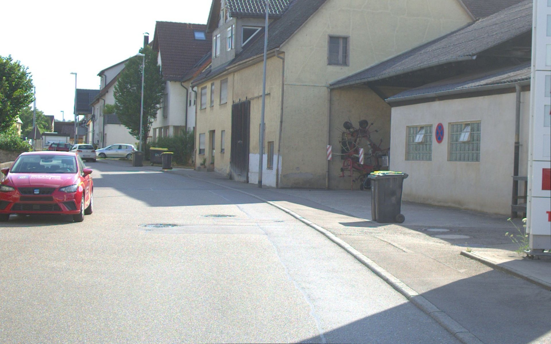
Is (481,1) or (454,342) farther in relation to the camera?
(481,1)

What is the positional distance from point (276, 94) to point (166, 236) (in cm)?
2593

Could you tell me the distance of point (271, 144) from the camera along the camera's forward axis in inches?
1590

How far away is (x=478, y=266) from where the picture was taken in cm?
1274

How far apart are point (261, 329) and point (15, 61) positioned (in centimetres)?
4708

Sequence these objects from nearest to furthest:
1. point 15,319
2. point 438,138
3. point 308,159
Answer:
point 15,319
point 438,138
point 308,159

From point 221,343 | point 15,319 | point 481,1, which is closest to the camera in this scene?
point 221,343

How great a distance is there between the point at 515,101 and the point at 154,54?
189 ft

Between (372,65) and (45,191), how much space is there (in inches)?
928

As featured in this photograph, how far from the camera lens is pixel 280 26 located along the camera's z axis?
50370mm

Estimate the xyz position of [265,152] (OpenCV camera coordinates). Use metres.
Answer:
(-0.35, -0.71, 44.59)

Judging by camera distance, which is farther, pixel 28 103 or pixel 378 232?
pixel 28 103

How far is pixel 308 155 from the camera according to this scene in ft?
133

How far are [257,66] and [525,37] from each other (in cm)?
1967

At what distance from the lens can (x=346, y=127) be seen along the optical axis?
1606 inches

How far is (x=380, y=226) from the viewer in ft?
65.0

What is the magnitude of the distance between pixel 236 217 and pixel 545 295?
1282 centimetres

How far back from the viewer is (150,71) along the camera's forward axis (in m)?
79.0

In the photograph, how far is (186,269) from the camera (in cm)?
1262

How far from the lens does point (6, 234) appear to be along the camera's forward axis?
1747 cm

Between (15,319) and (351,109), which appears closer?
(15,319)

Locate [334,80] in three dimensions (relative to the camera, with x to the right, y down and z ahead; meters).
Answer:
(2.52, -3.60, 40.64)

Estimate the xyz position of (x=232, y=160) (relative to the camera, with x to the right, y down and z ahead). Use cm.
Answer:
(-219, -40, 5207)
